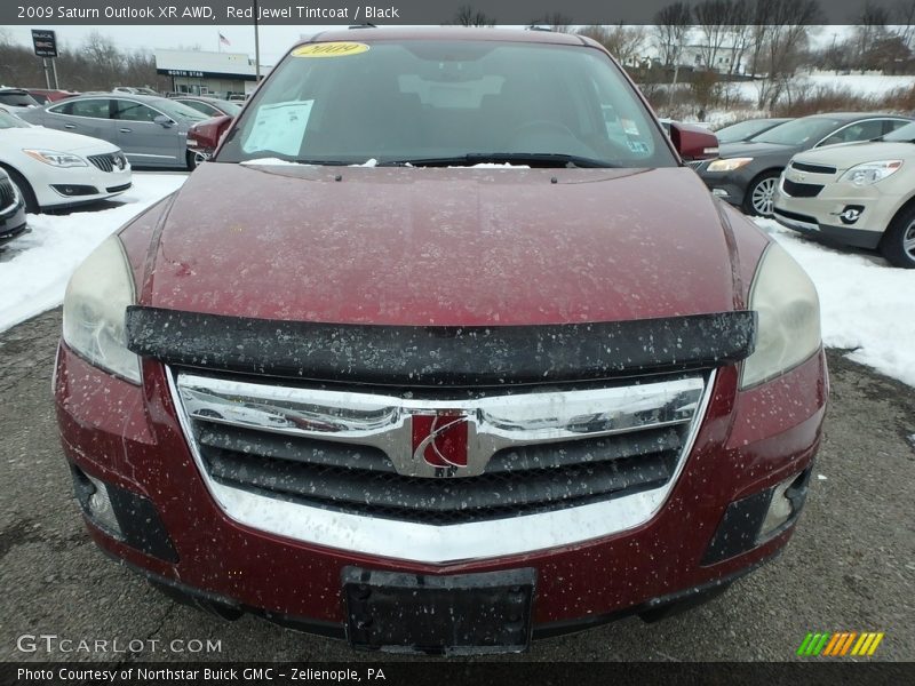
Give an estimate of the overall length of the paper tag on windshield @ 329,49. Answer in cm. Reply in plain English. Probably 31cm.
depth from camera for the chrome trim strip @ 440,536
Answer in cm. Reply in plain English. Roughly 163cm from the viewpoint.
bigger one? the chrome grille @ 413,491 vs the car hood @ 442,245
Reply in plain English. Larger one: the car hood.
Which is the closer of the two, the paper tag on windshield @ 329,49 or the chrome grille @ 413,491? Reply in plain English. The chrome grille, I think.
